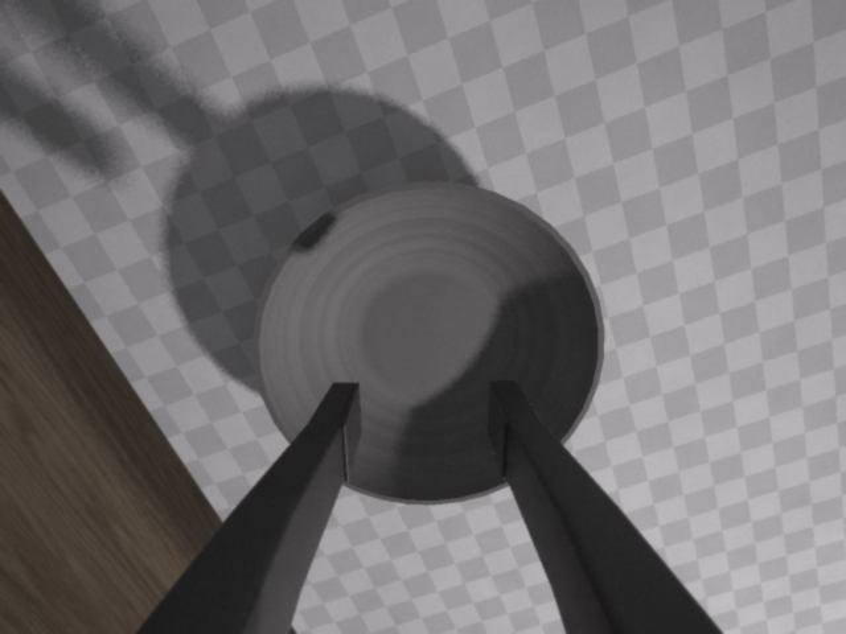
Operator question: how far should I jog the arm left/right and up/down to center on the bowl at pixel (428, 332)? Reply in plain English.
The alignment correction needed for the bowl in the end effector's frame is 3mm right and 3mm up.
How far away is point (444, 325) from the hand's fingertips? Reply in plain English.
Point (444, 325) sits 85mm from the gripper's fingertips.
How do I reposition the tool tip sideways and up or down so it's aimed at point (156, 320)? Reply in plain English.
For the TCP to aim directly at point (156, 320), the required in-plane correction is 150mm left and 10mm up.
What's the horizontal offset of point (518, 83) from the tool tip in this view? Reply in plain English.
Measured sideways from the fingers, the position of point (518, 83) is 46mm right.
Along the viewing direction, how far away is the bowl? Reply in plain English.
The depth of the bowl is 243mm.
Determine the axial distance between the fingertips and point (156, 320). Reply in plain English.
To be level with point (156, 320), the gripper must still advance 85mm.
